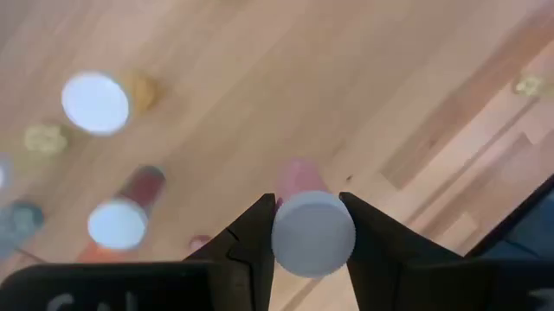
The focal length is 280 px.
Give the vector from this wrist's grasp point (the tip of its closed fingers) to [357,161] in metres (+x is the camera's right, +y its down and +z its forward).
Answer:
(0.065, -0.015, 0.163)

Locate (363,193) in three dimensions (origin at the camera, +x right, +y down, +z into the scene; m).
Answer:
(0.086, 0.037, 0.286)

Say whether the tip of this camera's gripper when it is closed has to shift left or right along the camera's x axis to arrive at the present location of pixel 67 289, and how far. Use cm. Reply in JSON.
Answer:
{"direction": "left", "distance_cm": 3.8}

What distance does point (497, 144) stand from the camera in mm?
297

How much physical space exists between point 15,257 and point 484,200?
0.44 metres

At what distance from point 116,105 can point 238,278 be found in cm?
10.6

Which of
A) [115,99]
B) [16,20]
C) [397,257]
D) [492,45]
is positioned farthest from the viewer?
[492,45]

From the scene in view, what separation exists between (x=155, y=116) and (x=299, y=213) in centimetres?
14.1

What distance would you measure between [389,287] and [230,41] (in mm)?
164

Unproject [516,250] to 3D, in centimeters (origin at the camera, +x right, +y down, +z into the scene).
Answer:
(29.2, 11.5, 34.3)

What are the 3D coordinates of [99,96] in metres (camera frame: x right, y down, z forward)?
(-0.077, -0.027, 0.119)

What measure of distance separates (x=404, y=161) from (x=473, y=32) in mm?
132

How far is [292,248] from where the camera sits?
8.4cm

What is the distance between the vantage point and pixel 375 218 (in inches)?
3.25

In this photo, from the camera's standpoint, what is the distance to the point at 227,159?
20.2 cm

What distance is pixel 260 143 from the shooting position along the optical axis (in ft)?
0.67

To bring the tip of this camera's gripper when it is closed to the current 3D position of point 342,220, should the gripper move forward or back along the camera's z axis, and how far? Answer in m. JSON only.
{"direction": "back", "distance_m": 0.026}

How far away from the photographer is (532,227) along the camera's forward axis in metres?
0.34

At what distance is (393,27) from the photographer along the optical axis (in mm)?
194

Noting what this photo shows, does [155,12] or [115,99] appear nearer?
[115,99]

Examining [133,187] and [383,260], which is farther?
[133,187]

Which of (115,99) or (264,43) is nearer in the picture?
(115,99)

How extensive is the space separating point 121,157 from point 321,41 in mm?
156

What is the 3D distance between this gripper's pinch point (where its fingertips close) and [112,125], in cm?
9.2

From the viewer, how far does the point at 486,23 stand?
252 mm

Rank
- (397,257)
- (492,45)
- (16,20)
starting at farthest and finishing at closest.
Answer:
(492,45) → (16,20) → (397,257)

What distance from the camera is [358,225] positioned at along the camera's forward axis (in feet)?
0.27
